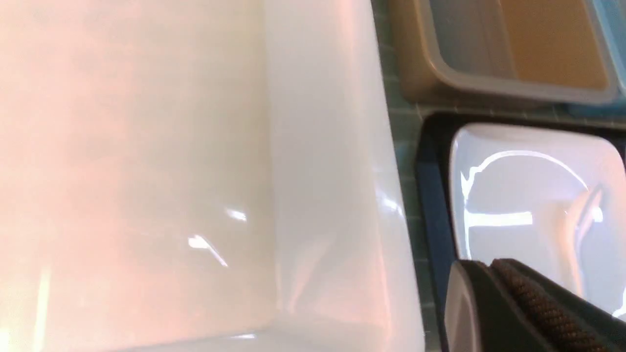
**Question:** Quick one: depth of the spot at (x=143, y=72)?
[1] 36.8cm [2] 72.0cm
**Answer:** [1] 36.8cm

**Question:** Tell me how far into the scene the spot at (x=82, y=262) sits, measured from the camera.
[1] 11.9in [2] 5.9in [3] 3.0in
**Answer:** [1] 11.9in

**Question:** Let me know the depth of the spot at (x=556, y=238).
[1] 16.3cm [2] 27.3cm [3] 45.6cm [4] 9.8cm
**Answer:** [3] 45.6cm

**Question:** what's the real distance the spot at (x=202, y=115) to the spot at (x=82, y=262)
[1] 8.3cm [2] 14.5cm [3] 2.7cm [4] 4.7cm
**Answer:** [2] 14.5cm

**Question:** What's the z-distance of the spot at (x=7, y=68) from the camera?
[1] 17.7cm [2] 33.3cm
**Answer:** [2] 33.3cm

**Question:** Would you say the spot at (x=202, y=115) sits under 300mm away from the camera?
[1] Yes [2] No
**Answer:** [2] No

